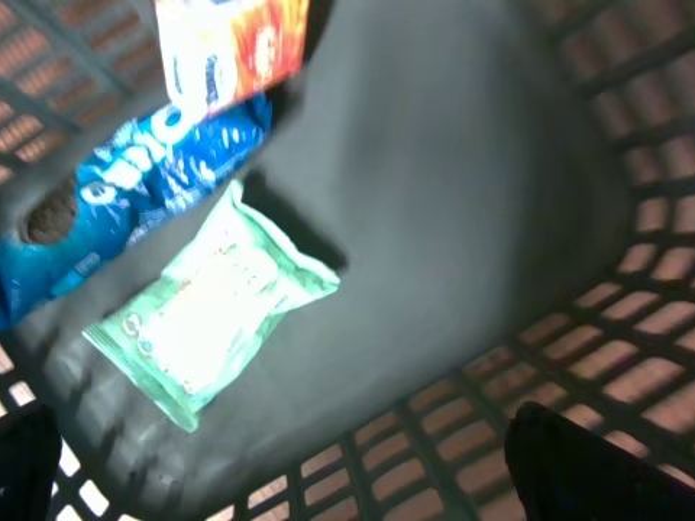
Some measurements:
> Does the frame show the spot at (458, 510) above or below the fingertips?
Below.
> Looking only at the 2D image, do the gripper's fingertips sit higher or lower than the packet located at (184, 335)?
Lower.
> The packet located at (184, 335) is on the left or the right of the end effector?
Left.
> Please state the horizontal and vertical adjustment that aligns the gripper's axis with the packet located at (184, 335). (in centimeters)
5.1 cm to the left; 7.5 cm down.
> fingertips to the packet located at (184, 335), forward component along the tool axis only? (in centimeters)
About 13.9 cm.
